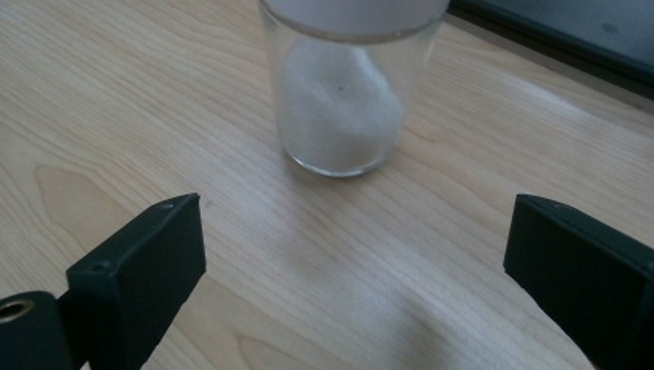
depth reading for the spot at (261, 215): 0.150 metres
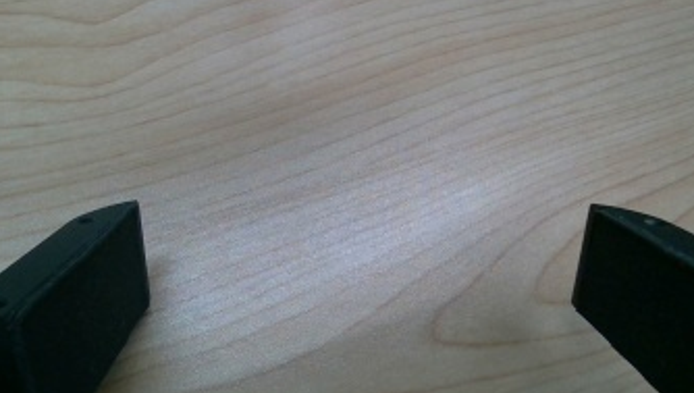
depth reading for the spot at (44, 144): 0.108 metres
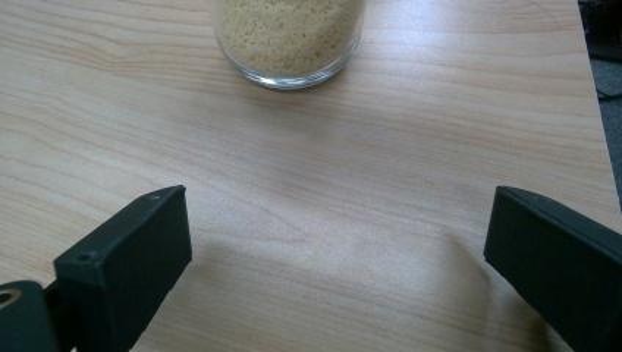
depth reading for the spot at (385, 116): 0.128 metres
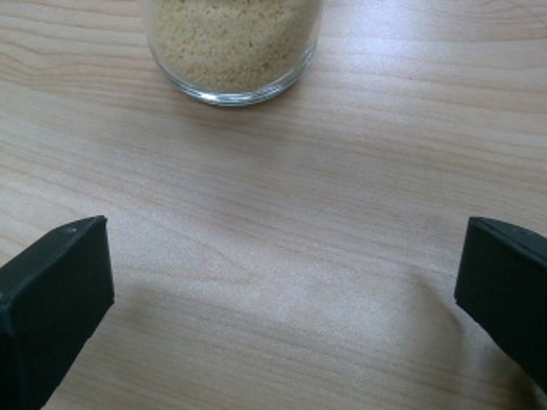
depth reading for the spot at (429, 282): 0.107 metres
